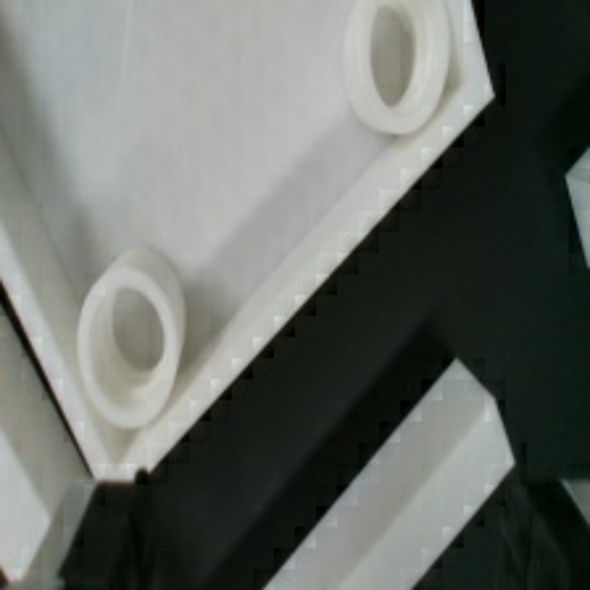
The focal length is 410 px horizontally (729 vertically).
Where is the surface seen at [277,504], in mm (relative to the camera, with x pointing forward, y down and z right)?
(191, 55, -10)

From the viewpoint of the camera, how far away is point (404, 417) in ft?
0.642

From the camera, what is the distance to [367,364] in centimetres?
19.0

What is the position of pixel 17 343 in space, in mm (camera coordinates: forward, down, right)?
(162, 12, -109)

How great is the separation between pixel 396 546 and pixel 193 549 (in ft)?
0.292

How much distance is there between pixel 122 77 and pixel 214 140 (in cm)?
3.6

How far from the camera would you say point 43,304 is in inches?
5.96

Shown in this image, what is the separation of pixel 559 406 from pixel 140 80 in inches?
8.39

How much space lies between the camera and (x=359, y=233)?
15.4cm

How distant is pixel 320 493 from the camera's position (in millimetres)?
194

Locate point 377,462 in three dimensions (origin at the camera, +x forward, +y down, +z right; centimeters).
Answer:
(19.2, 4.5, 3.6)

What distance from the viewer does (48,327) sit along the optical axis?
150 mm

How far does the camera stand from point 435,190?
18.5 centimetres

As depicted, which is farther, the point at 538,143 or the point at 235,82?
the point at 538,143

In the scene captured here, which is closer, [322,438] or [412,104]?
[412,104]

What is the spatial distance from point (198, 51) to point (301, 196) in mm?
52

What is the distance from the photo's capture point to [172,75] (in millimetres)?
162

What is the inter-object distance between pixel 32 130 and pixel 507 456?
0.200 m

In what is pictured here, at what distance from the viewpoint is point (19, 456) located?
15.1cm

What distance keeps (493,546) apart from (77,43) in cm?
22.8

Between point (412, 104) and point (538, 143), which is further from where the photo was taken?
point (538, 143)
